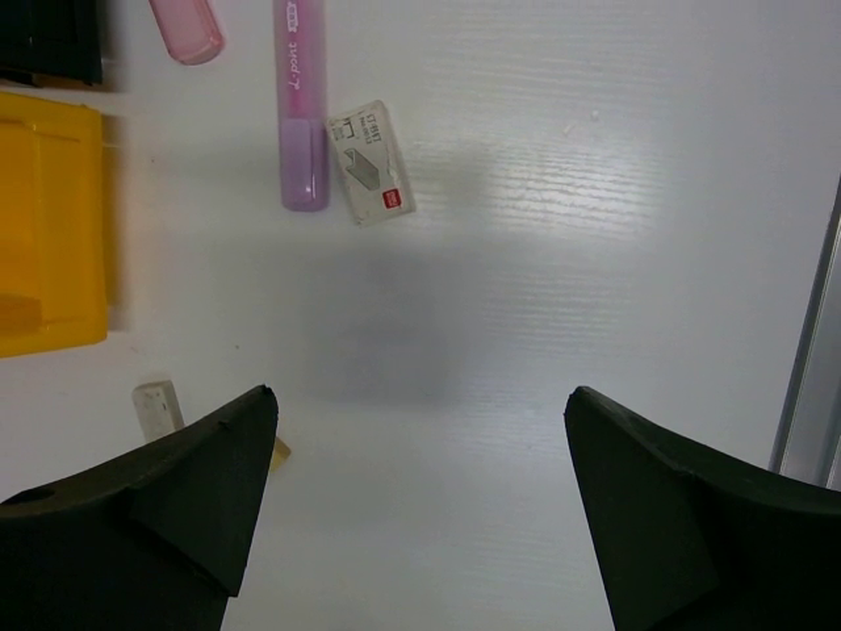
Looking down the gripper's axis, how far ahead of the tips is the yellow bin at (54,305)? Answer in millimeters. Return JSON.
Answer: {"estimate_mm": 94}
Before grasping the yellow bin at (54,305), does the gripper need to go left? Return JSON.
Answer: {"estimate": true}
